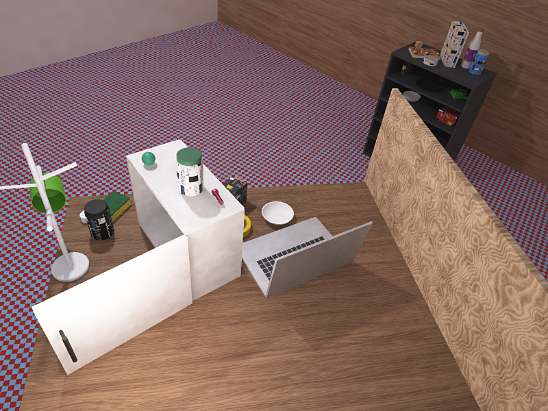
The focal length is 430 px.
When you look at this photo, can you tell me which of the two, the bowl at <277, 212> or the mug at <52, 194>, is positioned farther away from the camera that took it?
bowl
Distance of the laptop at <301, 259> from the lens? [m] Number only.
1.22
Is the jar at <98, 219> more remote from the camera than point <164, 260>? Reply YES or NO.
YES
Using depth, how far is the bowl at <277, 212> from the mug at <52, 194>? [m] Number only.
0.75
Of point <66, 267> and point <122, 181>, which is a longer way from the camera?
point <122, 181>
